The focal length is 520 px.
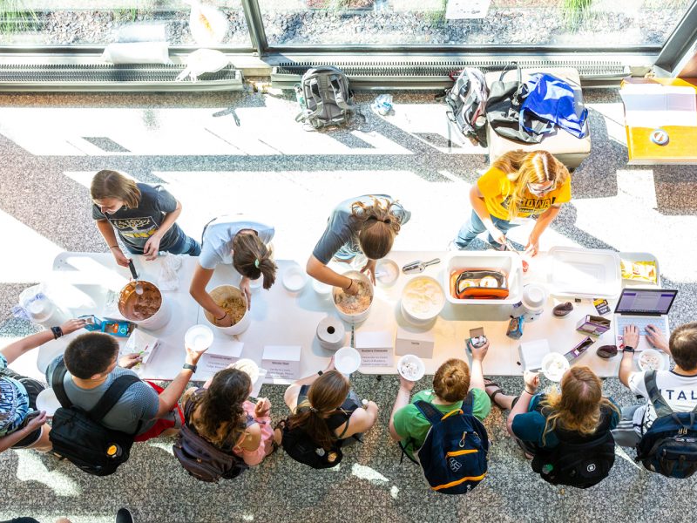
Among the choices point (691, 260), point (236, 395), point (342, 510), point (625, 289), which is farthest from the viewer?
point (691, 260)

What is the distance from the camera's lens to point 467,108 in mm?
4160

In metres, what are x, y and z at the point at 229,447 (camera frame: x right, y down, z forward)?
(-0.58, 0.91, 2.55)

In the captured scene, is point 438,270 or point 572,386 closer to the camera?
point 572,386

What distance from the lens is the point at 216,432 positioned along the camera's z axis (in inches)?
95.3

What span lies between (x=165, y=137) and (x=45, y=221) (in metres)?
1.17

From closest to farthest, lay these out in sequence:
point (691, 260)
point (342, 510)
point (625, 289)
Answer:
point (625, 289)
point (342, 510)
point (691, 260)

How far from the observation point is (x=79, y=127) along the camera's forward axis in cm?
459

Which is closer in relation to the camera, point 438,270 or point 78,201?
point 438,270

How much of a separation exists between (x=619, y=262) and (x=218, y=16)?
365 centimetres

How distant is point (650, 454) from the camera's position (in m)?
2.67

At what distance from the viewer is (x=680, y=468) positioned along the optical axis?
2626 millimetres

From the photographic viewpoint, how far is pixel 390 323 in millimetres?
2905

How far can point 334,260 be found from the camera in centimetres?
328

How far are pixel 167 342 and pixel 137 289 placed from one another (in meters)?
0.33

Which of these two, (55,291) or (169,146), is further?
(169,146)

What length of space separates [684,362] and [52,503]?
3725 mm

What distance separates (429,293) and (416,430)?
2.37ft

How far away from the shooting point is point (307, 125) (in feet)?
14.9

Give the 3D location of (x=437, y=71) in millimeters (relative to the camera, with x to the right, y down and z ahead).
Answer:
(785, -1672, 4558)

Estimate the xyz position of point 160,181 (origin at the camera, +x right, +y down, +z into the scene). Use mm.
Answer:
(-1549, -658, 4324)

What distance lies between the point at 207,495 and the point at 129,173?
8.64ft

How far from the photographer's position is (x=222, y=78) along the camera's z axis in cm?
462
